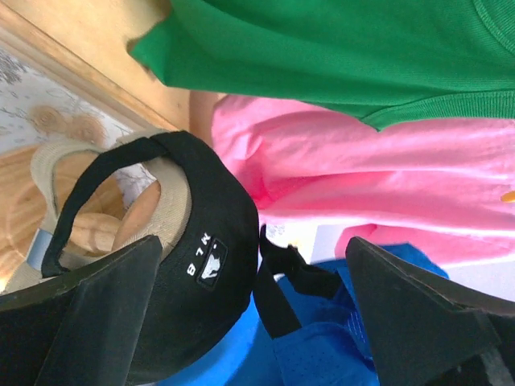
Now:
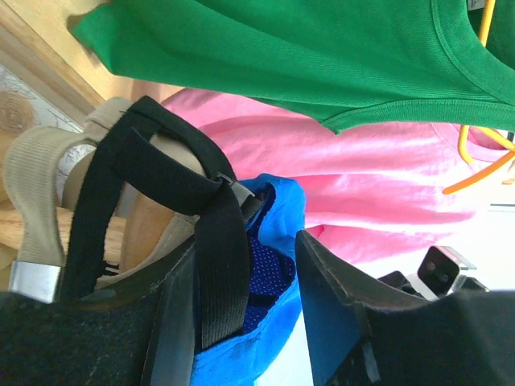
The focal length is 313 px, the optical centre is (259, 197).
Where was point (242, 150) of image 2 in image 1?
[290, 147]
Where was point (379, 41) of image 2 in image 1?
[412, 30]
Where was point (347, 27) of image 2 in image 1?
[376, 19]
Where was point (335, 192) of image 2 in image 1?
[386, 190]
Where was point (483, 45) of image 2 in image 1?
out of view
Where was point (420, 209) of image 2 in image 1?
[491, 211]
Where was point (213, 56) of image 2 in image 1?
[248, 62]
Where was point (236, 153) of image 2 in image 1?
[285, 150]
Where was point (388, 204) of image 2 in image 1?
[449, 204]
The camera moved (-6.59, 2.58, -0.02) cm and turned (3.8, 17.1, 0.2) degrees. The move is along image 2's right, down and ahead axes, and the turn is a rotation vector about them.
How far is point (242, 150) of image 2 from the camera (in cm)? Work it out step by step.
Match in image 1: (290, 147)
Lens distortion: small
Corrected for the turn = (290, 147) rotated by (-3.8, -17.1, -0.2) degrees = (196, 168)
Shift in x = 196 − 242 = -46 px
Pixels from centre = 196 − 259 = -63 px
Depth = (focal length × move right − pixels from centre × move ahead) / shift = (313 × (-6.59) − (-63) × (-0.02)) / (-46) = (-2062.67 − 1.26) / (-46) = -2063.93 / (-46) = 44.9 cm
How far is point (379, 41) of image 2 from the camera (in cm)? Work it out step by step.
Match in image 1: (412, 30)
Lens distortion: small
Corrected for the turn = (412, 30) rotated by (-3.8, -17.1, -0.2) degrees = (305, 69)
Shift in x = 305 − 379 = -74 px
Pixels from centre = 305 − 259 = 46 px
Depth = (focal length × move right − pixels from centre × move ahead) / shift = (313 × (-6.59) − 46 × (-0.02)) / (-74) = (-2062.67 − (-0.92)) / (-74) = -2061.75 / (-74) = 27.9 cm
